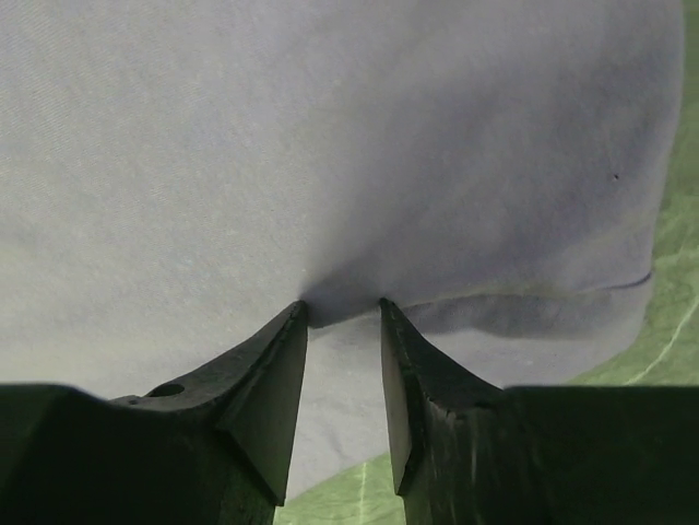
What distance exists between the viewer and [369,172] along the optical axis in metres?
0.121

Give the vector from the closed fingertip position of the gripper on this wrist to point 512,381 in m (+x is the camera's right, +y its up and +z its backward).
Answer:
(0.064, -0.027, -0.014)

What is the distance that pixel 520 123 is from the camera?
0.356ft

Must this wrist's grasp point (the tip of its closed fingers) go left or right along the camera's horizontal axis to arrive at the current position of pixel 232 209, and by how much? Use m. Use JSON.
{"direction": "left", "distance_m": 0.034}

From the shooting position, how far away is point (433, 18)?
0.320 feet

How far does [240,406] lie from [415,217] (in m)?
0.076

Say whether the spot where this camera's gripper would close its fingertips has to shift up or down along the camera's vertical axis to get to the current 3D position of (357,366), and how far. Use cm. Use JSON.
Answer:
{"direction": "down", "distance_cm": 2.3}

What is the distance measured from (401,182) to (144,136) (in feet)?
0.247

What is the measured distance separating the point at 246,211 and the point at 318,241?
24mm

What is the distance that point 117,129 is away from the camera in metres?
0.123

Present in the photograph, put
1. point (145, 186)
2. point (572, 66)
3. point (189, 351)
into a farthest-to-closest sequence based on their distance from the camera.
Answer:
point (189, 351), point (145, 186), point (572, 66)

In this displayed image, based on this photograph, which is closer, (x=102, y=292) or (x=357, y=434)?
(x=102, y=292)

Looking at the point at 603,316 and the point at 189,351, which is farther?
the point at 189,351

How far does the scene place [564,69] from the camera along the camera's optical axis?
10.0 cm

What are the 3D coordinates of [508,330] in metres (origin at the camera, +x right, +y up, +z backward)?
(0.052, -0.024, -0.149)

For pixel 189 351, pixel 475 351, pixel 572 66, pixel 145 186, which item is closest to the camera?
pixel 572 66

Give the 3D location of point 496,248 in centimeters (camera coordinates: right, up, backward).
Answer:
(4.2, 0.3, -13.1)

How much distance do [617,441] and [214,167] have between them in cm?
12.1

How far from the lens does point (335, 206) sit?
0.129 metres

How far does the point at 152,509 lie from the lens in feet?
0.164

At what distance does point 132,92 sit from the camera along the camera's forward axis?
4.59 inches

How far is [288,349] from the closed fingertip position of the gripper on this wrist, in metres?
0.035

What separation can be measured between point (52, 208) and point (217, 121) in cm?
7.1

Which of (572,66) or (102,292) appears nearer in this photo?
(572,66)

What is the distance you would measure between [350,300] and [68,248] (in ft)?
0.337

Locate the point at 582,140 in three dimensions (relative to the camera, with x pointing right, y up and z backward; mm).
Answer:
(57, 30, -108)

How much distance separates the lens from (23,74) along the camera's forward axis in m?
0.117
